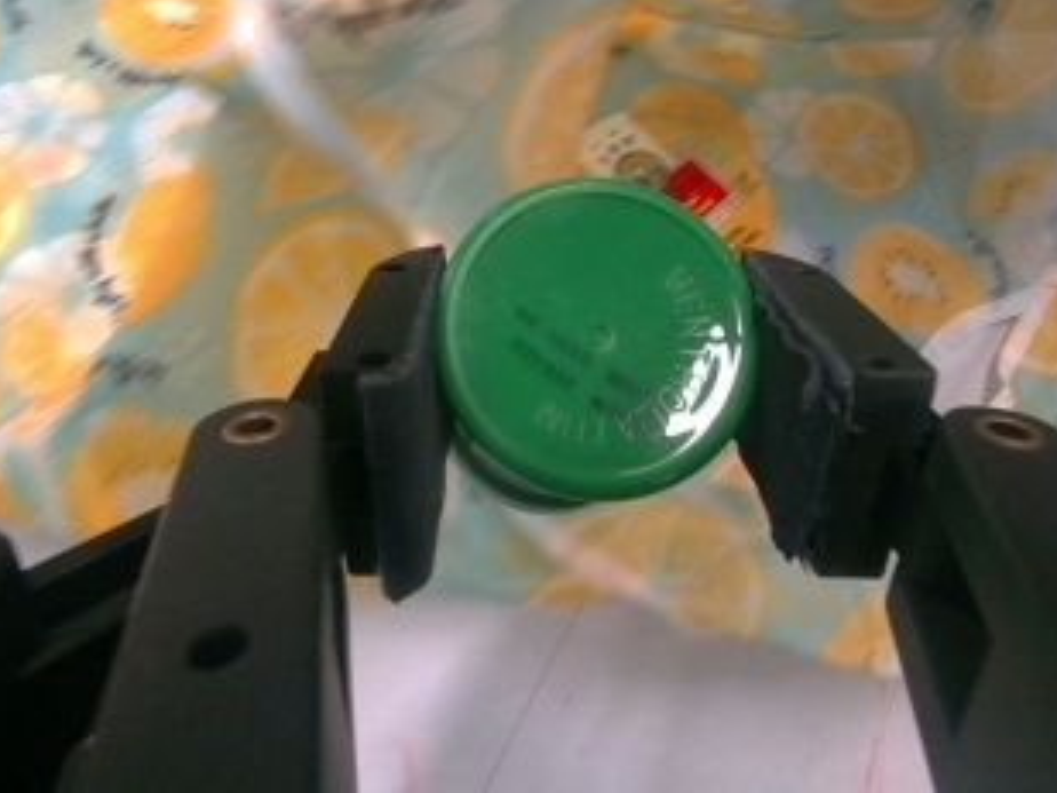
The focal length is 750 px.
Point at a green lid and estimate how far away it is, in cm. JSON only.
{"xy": [595, 290], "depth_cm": 8.4}
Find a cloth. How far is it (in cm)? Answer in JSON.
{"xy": [135, 149], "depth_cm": 24.3}
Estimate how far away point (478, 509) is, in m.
0.181
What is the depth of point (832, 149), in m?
0.283
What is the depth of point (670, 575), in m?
0.176
